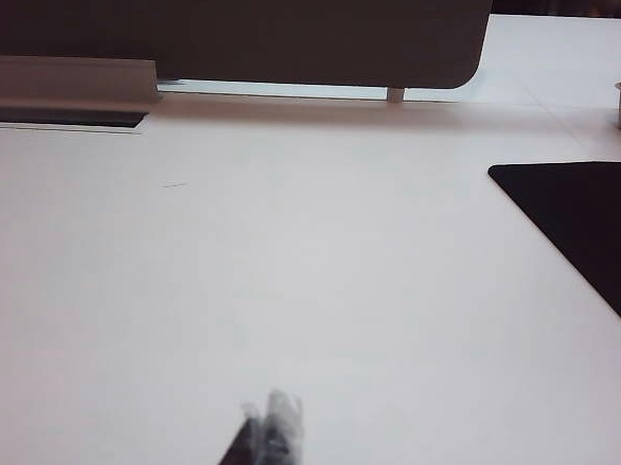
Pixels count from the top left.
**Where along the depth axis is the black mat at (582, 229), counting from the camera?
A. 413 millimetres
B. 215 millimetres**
A.

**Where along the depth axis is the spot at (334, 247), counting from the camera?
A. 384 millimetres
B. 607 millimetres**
A.

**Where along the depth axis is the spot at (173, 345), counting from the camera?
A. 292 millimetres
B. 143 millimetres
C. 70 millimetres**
A.

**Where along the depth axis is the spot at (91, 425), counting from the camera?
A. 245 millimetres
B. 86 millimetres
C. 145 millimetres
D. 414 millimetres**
A.

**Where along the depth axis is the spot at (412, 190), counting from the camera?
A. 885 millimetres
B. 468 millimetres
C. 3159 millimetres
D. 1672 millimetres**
B.

